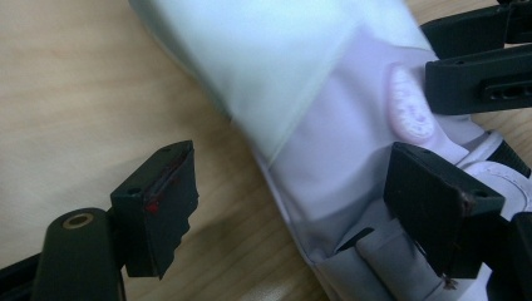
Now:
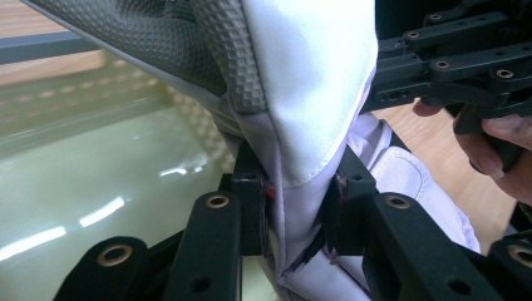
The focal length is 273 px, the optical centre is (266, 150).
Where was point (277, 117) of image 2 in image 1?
moved
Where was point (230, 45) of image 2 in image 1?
moved
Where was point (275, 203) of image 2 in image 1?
moved
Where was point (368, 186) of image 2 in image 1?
on the gripper
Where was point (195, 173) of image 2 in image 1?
out of view
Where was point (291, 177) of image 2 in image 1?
moved
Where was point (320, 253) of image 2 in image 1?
moved
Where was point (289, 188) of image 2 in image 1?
moved
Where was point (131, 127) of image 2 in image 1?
out of view
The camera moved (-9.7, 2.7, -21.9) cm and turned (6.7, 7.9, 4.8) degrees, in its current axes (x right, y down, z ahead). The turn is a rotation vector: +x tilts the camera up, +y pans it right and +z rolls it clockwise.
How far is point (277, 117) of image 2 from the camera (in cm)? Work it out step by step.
In image 1: it moved, so can't triangulate
Estimated depth ≈ 7.1 cm
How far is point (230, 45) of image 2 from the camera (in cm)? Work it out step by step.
In image 1: it moved, so can't triangulate
Estimated depth ≈ 6.6 cm
